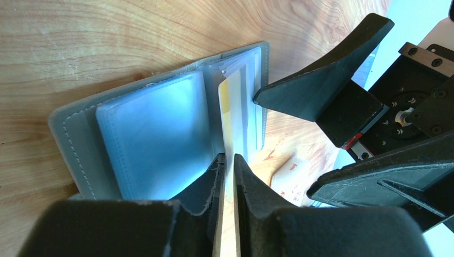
If the gripper were to line up with the grey card holder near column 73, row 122, would it shift left or right?
a. right b. left
-> b
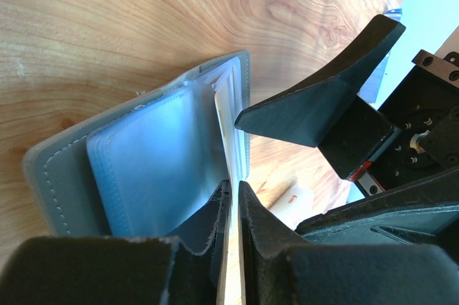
If the gripper were to line up with the grey card holder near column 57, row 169, would it shift left or right?
a. left b. right
-> a
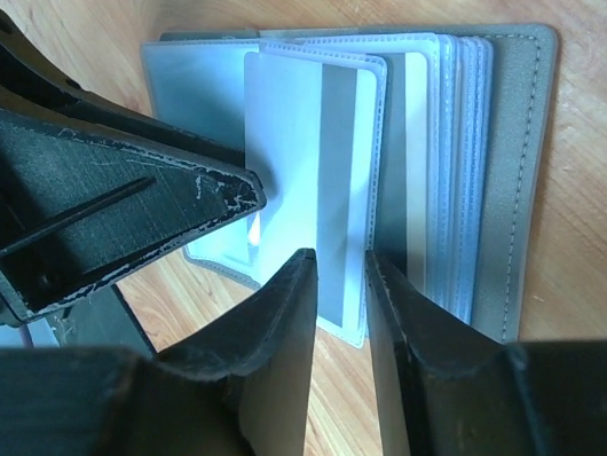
If the gripper were to line up with the grey cover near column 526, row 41, would it shift left or right?
a. right b. left
-> a
